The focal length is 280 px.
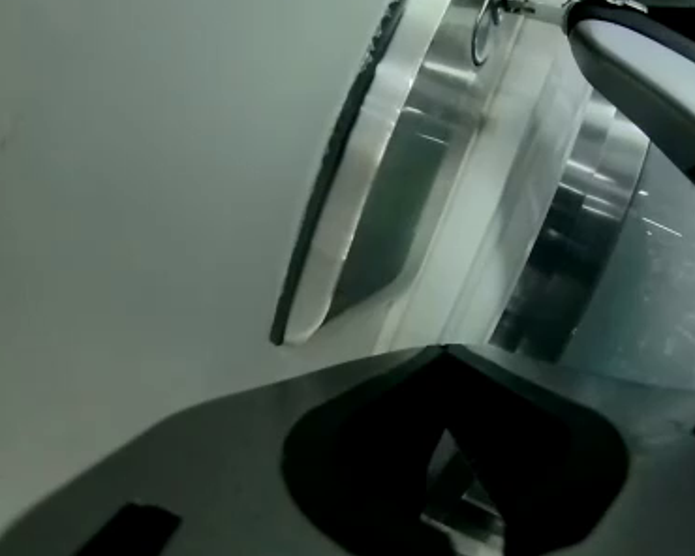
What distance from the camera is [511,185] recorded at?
0.407 feet

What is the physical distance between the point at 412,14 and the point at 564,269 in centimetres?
52.5

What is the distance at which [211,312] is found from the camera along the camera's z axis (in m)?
0.073

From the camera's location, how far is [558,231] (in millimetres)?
407

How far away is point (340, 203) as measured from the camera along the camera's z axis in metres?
0.075

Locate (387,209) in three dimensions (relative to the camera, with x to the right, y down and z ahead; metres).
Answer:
(0.014, -0.024, 0.098)

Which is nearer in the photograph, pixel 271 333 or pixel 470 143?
pixel 271 333

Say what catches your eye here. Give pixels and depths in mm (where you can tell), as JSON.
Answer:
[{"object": "smooth white door", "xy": [124, 70]}, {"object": "long brushed-steel lock plate", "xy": [404, 123]}, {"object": "slim metal key", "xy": [534, 8], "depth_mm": 62}]

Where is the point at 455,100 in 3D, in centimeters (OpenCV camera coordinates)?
(3.8, -6.7, 8.8)

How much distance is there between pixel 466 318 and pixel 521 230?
0.232 ft

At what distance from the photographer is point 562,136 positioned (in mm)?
138

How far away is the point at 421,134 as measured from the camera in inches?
3.42

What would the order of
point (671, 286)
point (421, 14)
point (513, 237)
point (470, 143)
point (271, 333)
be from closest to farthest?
point (421, 14) < point (271, 333) < point (470, 143) < point (513, 237) < point (671, 286)

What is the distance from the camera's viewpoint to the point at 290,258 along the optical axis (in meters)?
0.084

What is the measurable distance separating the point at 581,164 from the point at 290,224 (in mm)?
534

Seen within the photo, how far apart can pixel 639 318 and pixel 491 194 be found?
52.2cm

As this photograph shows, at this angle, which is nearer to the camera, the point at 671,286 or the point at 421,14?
the point at 421,14

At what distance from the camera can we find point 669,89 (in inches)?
1.21
